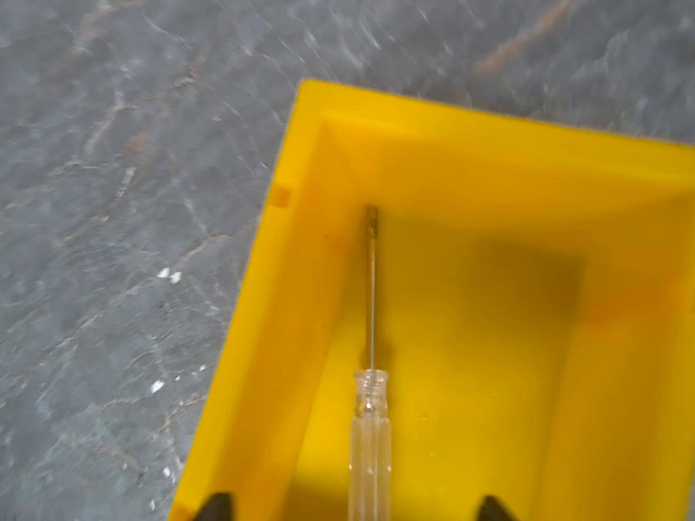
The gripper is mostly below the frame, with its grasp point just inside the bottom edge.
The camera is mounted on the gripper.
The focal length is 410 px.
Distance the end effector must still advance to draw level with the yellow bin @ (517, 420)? 6.3 cm
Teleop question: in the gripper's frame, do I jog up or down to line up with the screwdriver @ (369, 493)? Down
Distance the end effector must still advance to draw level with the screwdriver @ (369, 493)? 5.1 cm
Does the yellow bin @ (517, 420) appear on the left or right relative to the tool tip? Right
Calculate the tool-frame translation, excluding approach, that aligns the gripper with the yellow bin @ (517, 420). Right 6.0 cm / down 3.4 cm
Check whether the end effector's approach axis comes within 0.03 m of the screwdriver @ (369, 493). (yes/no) No
